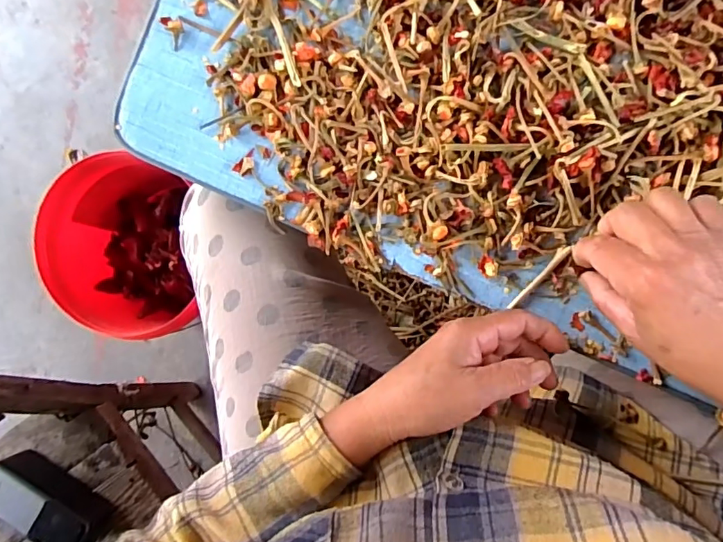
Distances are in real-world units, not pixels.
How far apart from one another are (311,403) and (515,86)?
278 mm

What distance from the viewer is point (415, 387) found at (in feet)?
0.980

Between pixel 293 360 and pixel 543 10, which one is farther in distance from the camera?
pixel 293 360

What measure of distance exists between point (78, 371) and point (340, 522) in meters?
0.885

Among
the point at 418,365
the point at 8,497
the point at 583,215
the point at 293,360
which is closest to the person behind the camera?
the point at 418,365

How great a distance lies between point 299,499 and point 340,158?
231mm

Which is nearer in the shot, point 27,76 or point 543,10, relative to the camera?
point 543,10

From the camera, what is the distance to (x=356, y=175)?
0.360 metres

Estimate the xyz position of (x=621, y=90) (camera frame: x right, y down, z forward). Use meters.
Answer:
(0.174, -0.121, 0.338)

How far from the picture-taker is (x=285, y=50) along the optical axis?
1.190 ft

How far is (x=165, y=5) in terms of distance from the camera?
0.394 meters

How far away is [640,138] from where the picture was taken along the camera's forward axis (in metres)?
0.326

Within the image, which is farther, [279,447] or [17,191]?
[17,191]

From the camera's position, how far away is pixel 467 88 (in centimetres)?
34.7

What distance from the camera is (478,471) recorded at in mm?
306

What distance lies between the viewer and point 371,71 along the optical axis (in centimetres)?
35.8

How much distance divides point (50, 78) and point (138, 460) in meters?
0.819

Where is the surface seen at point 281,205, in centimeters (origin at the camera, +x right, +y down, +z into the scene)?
(-6.0, -4.9, 37.4)

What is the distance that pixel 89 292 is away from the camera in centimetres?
72.8

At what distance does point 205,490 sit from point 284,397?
91mm

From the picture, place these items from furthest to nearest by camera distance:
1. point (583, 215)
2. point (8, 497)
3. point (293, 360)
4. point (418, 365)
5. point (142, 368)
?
point (142, 368), point (8, 497), point (293, 360), point (583, 215), point (418, 365)

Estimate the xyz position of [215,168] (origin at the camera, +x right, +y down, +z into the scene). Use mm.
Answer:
(-112, -79, 384)

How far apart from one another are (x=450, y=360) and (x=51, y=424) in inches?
20.71
